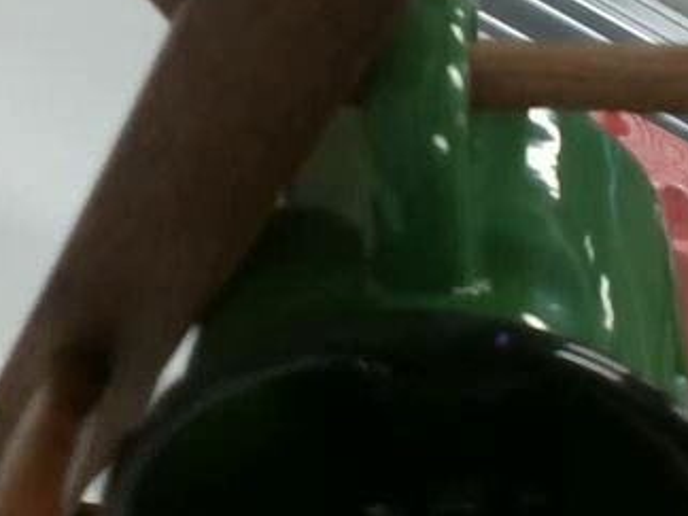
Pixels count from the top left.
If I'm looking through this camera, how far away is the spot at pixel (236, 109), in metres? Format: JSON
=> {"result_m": 0.159}
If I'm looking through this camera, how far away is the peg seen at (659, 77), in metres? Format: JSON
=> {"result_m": 0.159}
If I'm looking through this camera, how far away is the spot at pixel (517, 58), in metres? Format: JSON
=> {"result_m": 0.165}
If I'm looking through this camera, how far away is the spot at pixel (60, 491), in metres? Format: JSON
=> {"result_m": 0.169}
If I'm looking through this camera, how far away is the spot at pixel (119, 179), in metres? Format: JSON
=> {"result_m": 0.174}
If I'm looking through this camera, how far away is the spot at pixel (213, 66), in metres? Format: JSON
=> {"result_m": 0.156}
